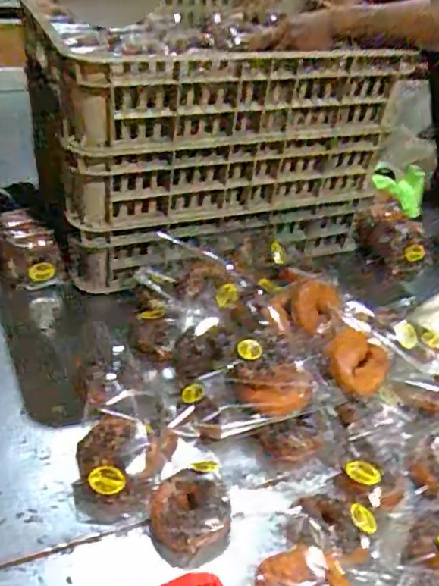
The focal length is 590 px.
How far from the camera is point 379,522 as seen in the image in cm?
71.0

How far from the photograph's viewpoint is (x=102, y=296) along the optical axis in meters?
1.039

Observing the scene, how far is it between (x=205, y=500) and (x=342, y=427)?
24.2 cm

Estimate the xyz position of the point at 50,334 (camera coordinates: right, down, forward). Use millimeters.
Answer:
(-278, 69, 963)

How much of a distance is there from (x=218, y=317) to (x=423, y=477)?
37.9 centimetres

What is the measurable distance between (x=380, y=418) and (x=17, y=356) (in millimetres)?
563

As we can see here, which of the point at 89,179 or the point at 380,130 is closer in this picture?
the point at 89,179

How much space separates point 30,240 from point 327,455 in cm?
62.2

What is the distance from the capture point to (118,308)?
3.292 feet

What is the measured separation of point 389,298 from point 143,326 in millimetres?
575

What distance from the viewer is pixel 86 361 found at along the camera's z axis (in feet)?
2.969

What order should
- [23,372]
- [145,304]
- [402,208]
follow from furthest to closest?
[402,208]
[145,304]
[23,372]

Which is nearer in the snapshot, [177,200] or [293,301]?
[293,301]

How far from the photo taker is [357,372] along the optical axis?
838 millimetres

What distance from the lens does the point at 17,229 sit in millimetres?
1038

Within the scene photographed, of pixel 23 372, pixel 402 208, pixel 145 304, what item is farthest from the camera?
pixel 402 208

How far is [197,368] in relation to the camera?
886 mm

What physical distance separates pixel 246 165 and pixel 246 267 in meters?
0.216

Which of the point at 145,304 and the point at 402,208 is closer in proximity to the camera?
the point at 145,304

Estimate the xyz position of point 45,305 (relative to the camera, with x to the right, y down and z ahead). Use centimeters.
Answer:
(-31.1, 2.3, 104.5)

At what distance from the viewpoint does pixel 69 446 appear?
0.766m

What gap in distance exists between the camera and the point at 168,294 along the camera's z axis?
3.234 feet

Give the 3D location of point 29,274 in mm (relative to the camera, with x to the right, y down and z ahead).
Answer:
(-343, -33, 1057)
